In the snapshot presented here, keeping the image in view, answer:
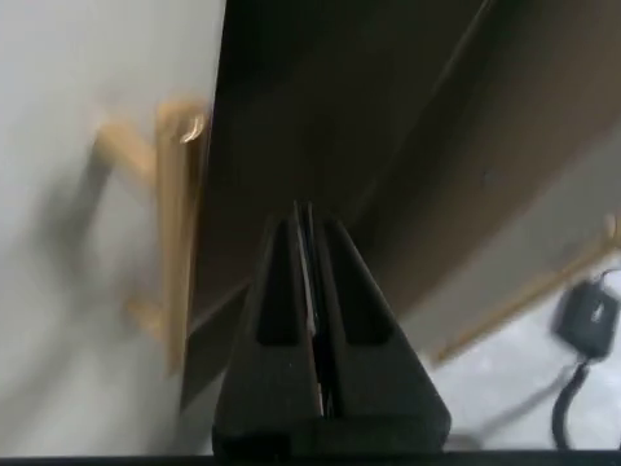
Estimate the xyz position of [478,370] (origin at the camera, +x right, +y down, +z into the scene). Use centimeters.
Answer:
(34.1, 28.3, 89.1)

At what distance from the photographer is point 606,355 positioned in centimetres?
100.6

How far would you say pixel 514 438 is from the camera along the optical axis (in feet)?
2.747

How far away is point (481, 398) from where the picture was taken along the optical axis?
869 mm

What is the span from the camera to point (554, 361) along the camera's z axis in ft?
3.188

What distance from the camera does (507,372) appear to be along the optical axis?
3.014 feet

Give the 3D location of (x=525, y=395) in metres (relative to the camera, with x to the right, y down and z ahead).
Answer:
(0.439, 0.334, 0.899)

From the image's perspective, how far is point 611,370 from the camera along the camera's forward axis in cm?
100.7

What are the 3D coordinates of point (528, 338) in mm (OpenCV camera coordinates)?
(489, 238, 991)

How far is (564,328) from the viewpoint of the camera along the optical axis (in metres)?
0.994

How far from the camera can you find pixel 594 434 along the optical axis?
894mm

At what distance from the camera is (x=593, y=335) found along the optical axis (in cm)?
98.2
